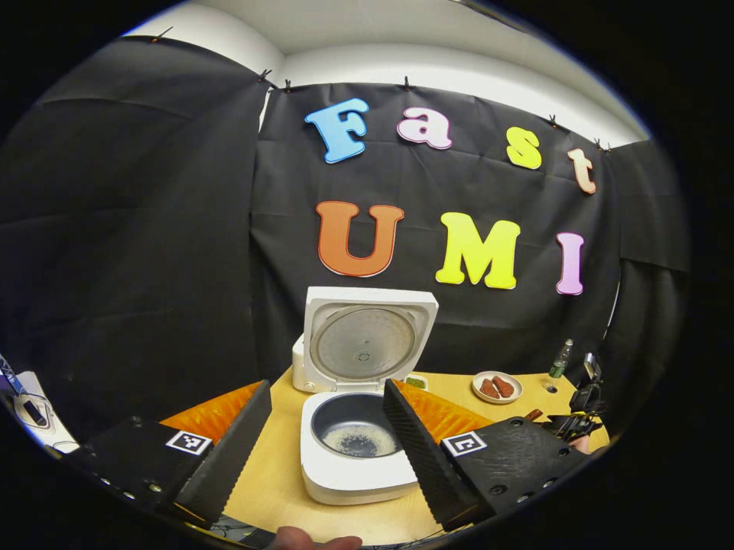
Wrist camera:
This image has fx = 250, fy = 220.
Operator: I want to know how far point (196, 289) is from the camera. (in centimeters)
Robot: Approximately 61.1 centimeters.
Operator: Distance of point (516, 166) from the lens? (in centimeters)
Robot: It's roughly 74.9 centimeters from the lens.
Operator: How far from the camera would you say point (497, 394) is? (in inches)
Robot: Maybe 23.1 inches.
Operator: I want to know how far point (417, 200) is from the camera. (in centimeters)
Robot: That's 83.2 centimeters.
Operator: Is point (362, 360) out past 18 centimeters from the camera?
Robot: yes
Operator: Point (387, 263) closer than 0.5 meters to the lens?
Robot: no
